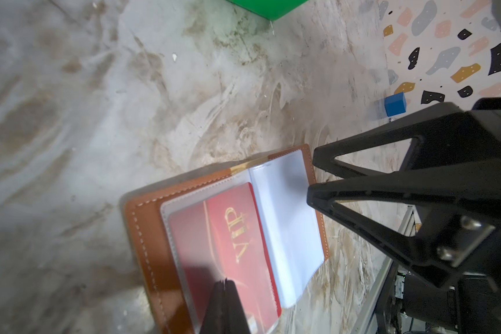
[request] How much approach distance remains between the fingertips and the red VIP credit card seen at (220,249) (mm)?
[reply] Something like 15 millimeters.
